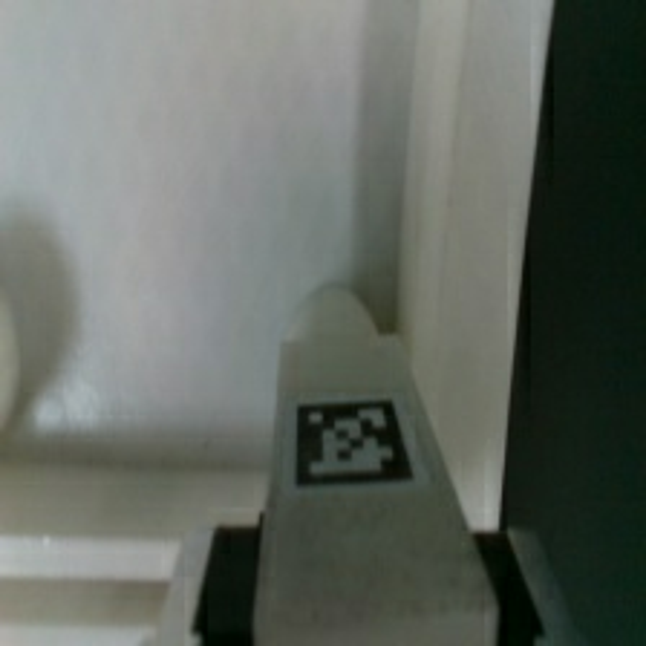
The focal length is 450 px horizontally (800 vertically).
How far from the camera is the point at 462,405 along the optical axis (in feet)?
0.397

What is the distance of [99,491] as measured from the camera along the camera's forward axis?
0.440 ft

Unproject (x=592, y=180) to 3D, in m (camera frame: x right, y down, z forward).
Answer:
(0.083, -0.024, 0.143)

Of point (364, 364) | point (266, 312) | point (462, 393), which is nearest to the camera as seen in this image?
point (364, 364)

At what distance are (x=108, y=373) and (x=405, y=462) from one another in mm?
106

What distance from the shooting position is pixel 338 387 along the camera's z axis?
3.59 inches

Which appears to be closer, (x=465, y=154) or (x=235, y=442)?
(x=465, y=154)

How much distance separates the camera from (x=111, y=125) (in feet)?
0.439

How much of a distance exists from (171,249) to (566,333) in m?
0.127

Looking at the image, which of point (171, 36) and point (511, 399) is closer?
point (171, 36)

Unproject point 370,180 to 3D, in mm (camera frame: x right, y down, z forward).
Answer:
(13, -24, 138)

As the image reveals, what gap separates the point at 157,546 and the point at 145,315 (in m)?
0.041

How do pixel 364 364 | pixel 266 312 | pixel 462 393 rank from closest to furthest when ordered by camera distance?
pixel 364 364 < pixel 462 393 < pixel 266 312

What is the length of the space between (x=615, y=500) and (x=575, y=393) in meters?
0.028

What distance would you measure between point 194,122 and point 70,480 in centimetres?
7.0

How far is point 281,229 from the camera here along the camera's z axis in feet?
0.458

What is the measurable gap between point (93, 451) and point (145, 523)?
32mm

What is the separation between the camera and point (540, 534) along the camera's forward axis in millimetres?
159

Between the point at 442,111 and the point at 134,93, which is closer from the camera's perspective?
the point at 442,111

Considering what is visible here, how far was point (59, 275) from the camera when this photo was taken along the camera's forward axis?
0.139 metres

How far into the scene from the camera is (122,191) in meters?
0.136

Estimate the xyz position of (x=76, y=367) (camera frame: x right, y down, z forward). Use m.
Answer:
(-0.078, 0.009, 0.143)

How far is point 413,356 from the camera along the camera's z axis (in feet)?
0.392
